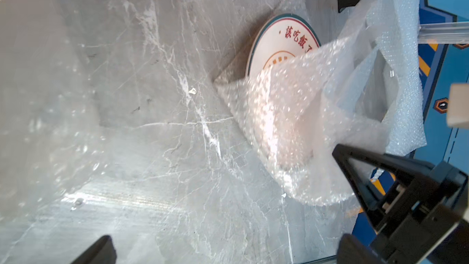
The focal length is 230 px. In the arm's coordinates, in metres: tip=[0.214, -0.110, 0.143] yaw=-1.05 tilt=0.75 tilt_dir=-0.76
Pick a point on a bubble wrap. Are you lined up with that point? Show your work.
Bubble wrap: pixel (315, 96)
Going straight down, the gripper lands at: (123, 150)
Error right in the image: about 0.160 m
Error up in the image: about 0.033 m
Image right, in the arm's axes = (cos(yaw), sin(yaw)) = (cos(-1.05), sin(-1.05)) = (0.498, -0.867)
Image up, in the arm's axes = (-sin(yaw), cos(yaw)) = (0.867, 0.498)
Move = error right * image right + error up * image up = 0.160 * (0.498, -0.867) + 0.033 * (0.867, 0.498) = (0.108, -0.122) m
Goal = tip + move = (0.214, -0.110) + (0.108, -0.122) = (0.322, -0.232) m
Length of the move = sqrt(0.108^2 + (-0.122)^2) = 0.163 m
Lined up (within 0.02 m)? 0.163 >= 0.02, so no
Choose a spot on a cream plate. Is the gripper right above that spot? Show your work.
Cream plate: pixel (286, 39)
Going straight down, the gripper lands at: (123, 150)
Error right in the image: about 0.188 m
Error up in the image: about 0.086 m
Image right, in the arm's axes = (cos(yaw), sin(yaw)) = (cos(-1.05), sin(-1.05)) = (0.498, -0.867)
Image up, in the arm's axes = (-sin(yaw), cos(yaw)) = (0.867, 0.498)
Move = error right * image right + error up * image up = 0.188 * (0.498, -0.867) + 0.086 * (0.867, 0.498) = (0.168, -0.120) m
Goal = tip + move = (0.214, -0.110) + (0.168, -0.120) = (0.382, -0.230) m
Length of the move = sqrt(0.168^2 + (-0.120)^2) = 0.206 m
Lined up (within 0.02 m)? 0.206 >= 0.02, so no
